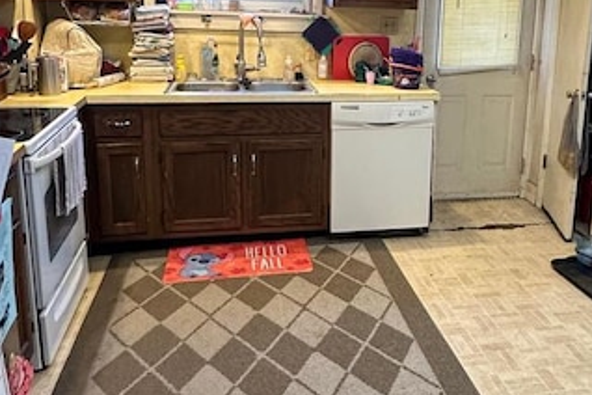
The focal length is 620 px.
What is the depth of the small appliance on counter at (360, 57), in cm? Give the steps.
Endpoints: (329, 57), (389, 57)
True span: about 38.5 cm
Apparent span = 389 - 329 = 60 px
Depth = focal length * true span / apparent span = 620 * 38.5 / 60 = 397.8 cm
